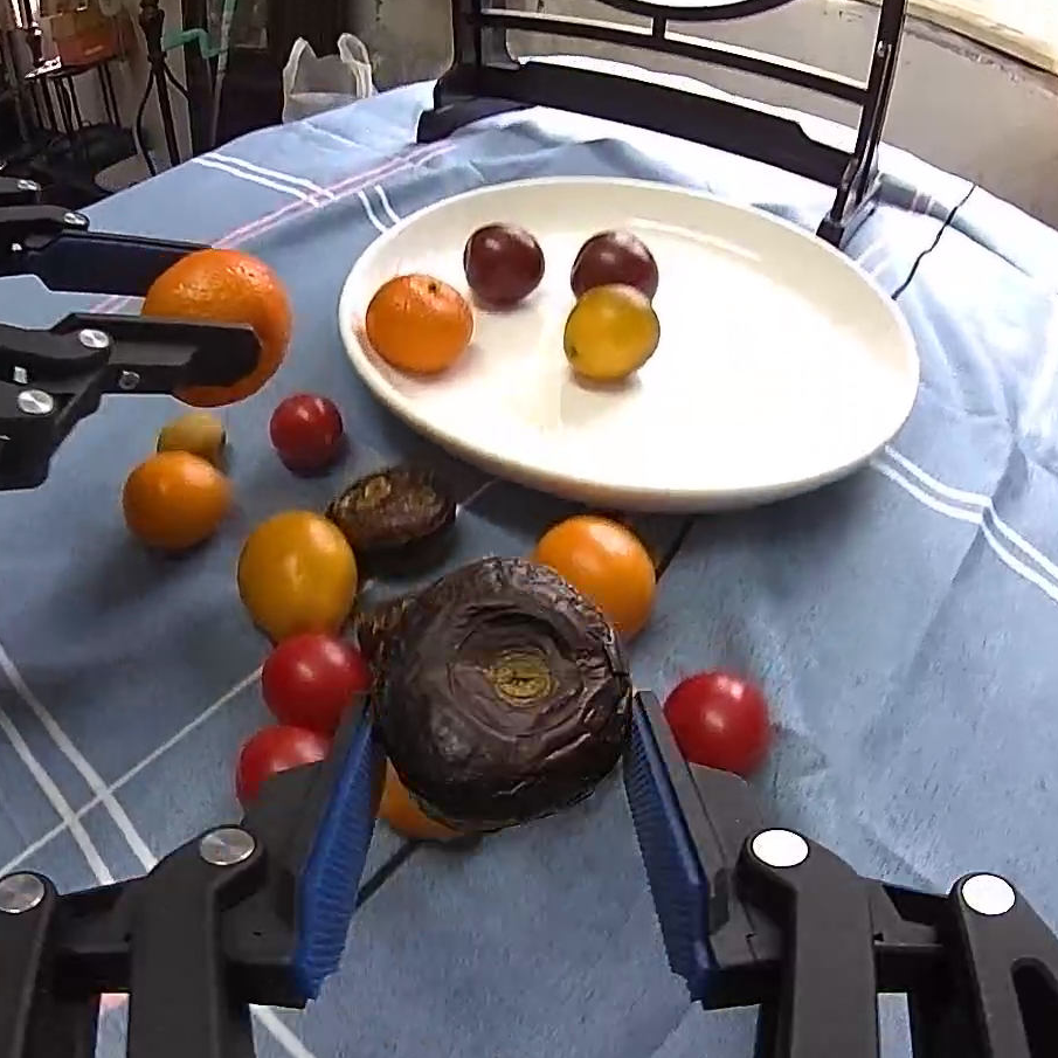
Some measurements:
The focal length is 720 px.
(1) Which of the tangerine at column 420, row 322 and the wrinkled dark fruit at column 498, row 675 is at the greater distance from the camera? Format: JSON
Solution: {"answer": "tangerine"}
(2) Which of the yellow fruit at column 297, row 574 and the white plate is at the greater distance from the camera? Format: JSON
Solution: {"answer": "white plate"}
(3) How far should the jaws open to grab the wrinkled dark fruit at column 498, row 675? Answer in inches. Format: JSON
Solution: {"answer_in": 1.6}
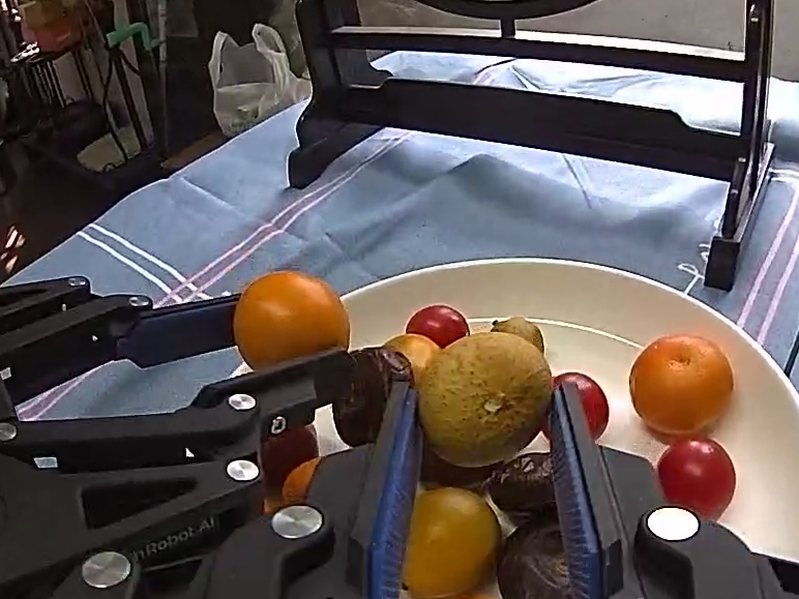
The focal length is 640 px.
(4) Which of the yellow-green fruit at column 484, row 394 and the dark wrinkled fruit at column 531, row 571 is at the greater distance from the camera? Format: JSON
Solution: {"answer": "dark wrinkled fruit"}
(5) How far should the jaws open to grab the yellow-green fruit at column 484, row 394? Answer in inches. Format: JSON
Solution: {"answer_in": 1.0}
